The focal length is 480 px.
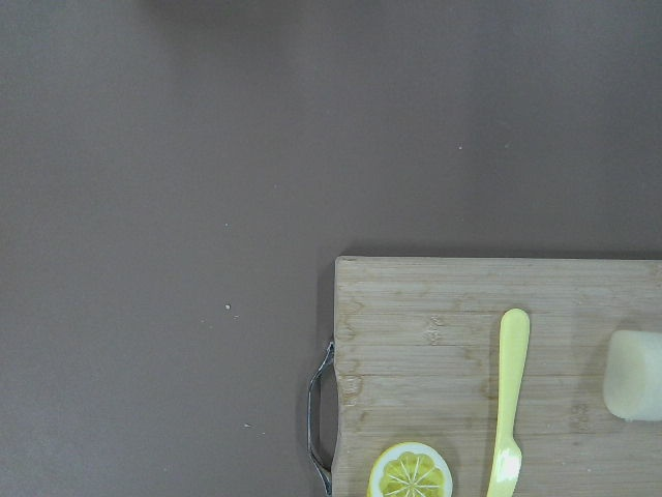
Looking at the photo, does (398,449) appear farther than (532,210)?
No

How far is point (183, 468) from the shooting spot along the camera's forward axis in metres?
0.356

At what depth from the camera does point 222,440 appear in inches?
14.05

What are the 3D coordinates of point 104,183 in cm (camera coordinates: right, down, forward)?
(-16.0, -4.8, 34.1)

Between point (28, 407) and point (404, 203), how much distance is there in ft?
1.019

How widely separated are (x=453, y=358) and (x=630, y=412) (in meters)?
0.124

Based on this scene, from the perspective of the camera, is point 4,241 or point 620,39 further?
point 620,39

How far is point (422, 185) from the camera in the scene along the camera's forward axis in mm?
359

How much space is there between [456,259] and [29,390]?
1.056 ft

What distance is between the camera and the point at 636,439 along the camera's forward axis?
14.37 inches

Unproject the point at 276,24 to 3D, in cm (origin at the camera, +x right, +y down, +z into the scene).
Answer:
(-3.9, -16.3, 34.5)

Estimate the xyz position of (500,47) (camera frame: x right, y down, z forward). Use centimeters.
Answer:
(12.6, -15.2, 35.8)

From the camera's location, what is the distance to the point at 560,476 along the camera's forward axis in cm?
36.0

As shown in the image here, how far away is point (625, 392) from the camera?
1.102 feet

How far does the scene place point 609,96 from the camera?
14.45 inches

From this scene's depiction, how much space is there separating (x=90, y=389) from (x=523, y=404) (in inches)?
12.47

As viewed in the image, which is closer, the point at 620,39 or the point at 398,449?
the point at 398,449

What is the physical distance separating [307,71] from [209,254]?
15.0cm

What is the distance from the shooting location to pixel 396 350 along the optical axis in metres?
0.347

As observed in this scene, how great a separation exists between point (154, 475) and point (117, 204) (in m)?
0.200

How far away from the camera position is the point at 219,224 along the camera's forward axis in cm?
34.9
